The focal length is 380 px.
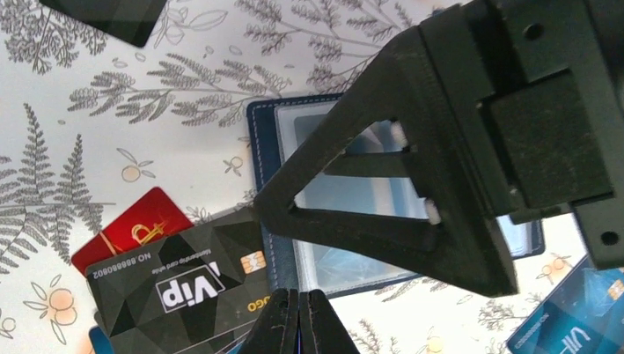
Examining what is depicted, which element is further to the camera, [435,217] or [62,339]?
[62,339]

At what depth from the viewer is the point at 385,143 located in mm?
203

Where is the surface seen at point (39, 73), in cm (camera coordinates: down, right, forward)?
(-5.0, -13.1, 17.5)

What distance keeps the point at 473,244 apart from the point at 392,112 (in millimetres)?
37

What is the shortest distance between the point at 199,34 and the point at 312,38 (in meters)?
0.060

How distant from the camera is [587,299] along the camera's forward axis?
23.3 centimetres

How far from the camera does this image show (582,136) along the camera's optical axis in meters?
0.080

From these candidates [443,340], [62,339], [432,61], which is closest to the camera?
[432,61]

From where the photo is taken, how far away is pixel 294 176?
0.398 feet

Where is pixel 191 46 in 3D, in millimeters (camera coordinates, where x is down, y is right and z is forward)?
(-67, -62, 190)

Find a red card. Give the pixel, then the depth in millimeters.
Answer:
(126, 230), 181 millimeters

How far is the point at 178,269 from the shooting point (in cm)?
18.3

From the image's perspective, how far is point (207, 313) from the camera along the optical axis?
18.4 cm

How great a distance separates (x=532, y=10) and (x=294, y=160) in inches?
2.79

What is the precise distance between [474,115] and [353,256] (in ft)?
0.380

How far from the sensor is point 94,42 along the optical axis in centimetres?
18.1

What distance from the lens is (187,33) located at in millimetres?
190

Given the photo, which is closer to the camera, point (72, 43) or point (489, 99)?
point (489, 99)
